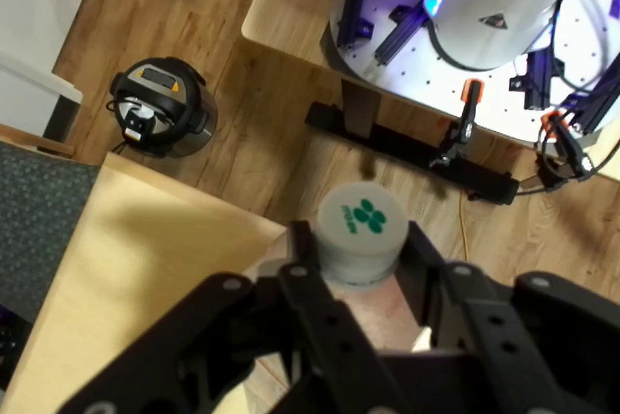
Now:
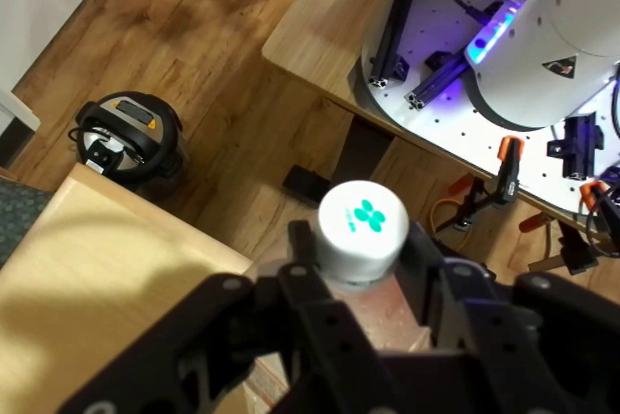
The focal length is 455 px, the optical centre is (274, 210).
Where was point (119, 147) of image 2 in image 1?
[150, 113]
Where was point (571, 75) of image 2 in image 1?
[505, 27]
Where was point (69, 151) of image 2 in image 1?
[112, 117]
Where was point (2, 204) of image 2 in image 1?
[63, 182]
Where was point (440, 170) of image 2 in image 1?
hidden
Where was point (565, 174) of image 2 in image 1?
[525, 107]
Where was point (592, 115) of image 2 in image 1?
[549, 47]
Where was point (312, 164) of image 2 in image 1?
[332, 97]
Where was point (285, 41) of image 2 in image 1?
[260, 19]
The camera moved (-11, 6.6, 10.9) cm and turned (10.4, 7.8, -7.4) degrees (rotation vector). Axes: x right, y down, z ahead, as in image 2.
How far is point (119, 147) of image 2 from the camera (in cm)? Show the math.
Same point in image 1: (150, 113)
Lens distortion: small
With the camera's turn undone = (150, 113) rotated by (-10.4, -7.8, 7.4) degrees = (93, 175)
Parallax in y = 175 − 147 = 28 px
Pixels from centre = 175 − 210 = -35 px
Depth = (focal length × move down − pixels from centre × move ahead) ÷ parallax = (455 × 6.6 − (-35) × 10.9) ÷ 28 = (3003 − (-381.5)) ÷ 28 = 3384.5 ÷ 28 = 120.9 cm
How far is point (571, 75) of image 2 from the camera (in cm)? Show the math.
Same point in image 1: (505, 27)
Lens distortion: small
With the camera's turn undone = (505, 27) rotated by (-10.4, -7.8, 7.4) degrees = (437, 148)
Parallax in x = 437 − 571 = -134 px
Pixels from centre = 437 − 274 = 163 px
Depth = (focal length × move right − pixels from centre × move ahead) ÷ parallax = (455 × (-11) − 163 × 10.9) ÷ (-134) = (-5005 − 1776.7) ÷ (-134) = -6781.7 ÷ (-134) = 50.6 cm
